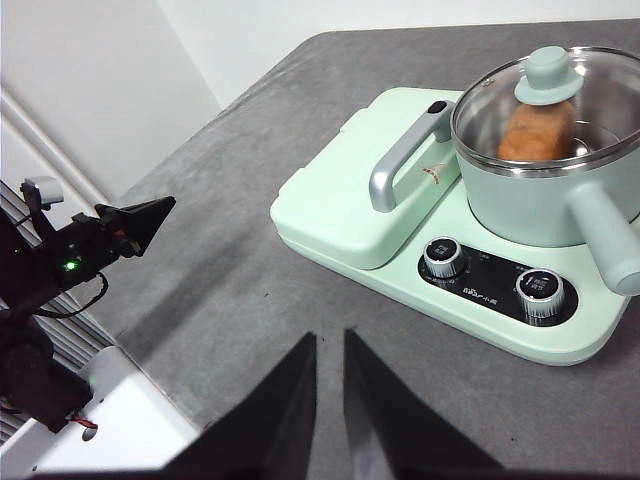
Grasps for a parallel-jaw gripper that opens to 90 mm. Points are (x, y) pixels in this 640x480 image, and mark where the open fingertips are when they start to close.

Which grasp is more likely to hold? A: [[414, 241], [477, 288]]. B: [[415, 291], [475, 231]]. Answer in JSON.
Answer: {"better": "A", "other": "blocked"}

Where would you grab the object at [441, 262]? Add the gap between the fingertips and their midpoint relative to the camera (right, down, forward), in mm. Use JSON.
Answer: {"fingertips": [[418, 238], [478, 287]], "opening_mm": 82, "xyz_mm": [106, 20, 406]}

